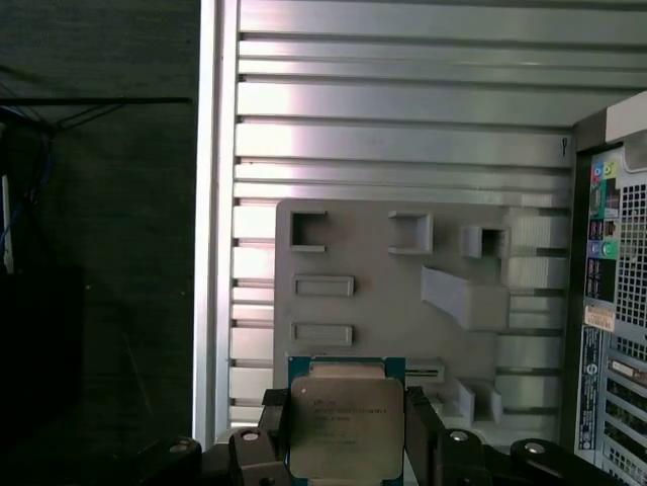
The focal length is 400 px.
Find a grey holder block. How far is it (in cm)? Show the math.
Pixel: (479, 306)
Edges: (458, 323), (468, 280)
Span in pixels = √((468 − 458)² + (323 − 280)²) = 44 px
Physical span ≈ 2.9 cm
Depth = focal length × physical span / span in pixels = 400 × 2.9 / 44 = 26.4 cm
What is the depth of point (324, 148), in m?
0.390
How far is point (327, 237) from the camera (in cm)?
38.6
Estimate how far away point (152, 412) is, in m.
1.259
